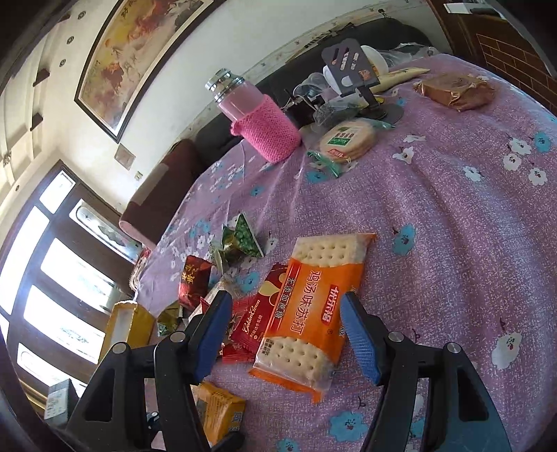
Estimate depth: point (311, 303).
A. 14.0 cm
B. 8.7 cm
A
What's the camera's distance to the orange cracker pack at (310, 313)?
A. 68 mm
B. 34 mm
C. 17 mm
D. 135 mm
D
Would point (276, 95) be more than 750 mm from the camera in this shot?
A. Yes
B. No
A
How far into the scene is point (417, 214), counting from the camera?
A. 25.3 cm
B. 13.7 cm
B
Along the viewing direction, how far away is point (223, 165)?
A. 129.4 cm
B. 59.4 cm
B
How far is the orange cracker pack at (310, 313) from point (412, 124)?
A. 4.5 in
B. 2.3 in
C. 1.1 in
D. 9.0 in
D
